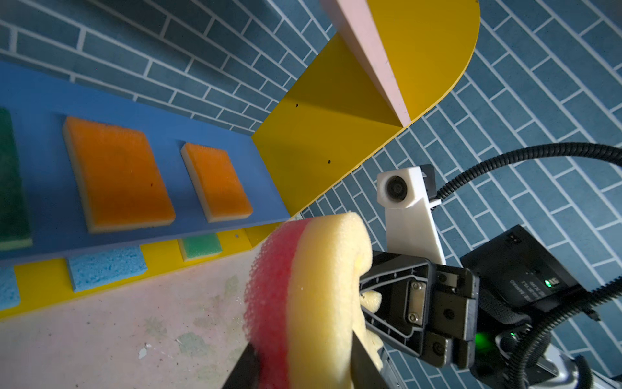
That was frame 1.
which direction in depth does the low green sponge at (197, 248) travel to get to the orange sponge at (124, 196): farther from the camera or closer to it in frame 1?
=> closer
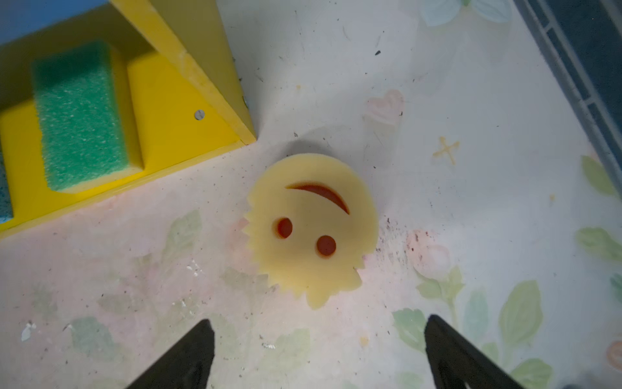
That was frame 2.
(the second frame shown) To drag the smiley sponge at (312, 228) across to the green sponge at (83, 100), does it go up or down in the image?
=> up
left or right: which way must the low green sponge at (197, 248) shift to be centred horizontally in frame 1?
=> right
